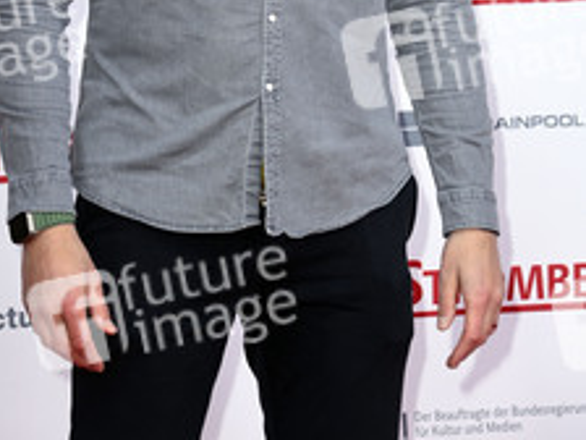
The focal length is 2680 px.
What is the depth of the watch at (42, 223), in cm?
349.0
